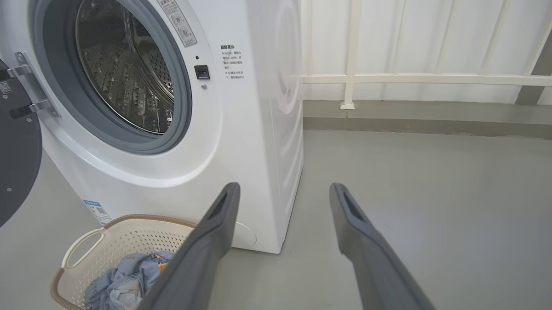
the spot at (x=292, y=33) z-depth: 21 in.
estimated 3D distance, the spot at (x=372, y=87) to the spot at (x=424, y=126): 14 in.
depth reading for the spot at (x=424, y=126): 41 in.
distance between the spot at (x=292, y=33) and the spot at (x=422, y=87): 38 in.
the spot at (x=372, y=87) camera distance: 48 in.
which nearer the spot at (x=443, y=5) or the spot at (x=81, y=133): The spot at (x=81, y=133).
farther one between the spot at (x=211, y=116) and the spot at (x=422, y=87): The spot at (x=422, y=87).
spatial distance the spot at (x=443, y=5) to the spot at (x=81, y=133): 51 in.
